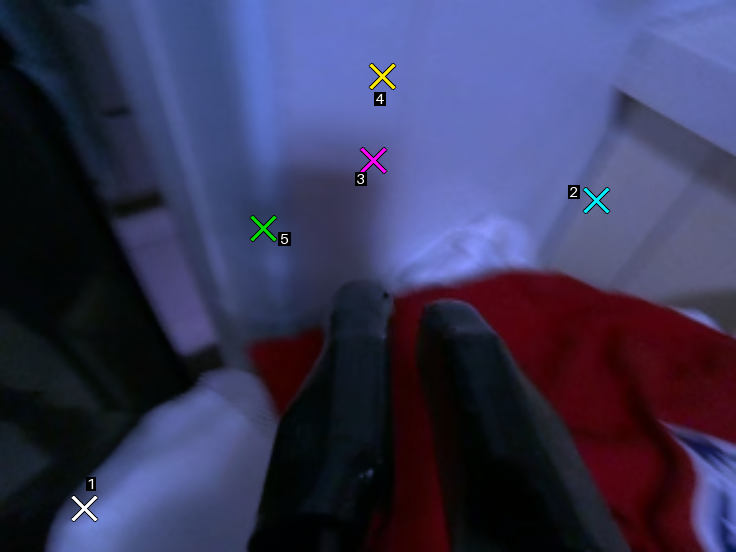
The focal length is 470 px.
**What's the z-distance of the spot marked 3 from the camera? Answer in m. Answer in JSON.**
{"estimate_m": 0.196}

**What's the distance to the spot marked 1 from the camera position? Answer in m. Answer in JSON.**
{"estimate_m": 0.168}

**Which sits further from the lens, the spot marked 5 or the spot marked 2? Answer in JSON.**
{"estimate": "spot marked 2"}

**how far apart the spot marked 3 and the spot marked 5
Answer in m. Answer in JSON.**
{"estimate_m": 0.054}

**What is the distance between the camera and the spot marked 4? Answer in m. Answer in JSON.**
{"estimate_m": 0.168}

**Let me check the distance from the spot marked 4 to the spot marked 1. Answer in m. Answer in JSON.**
{"estimate_m": 0.190}

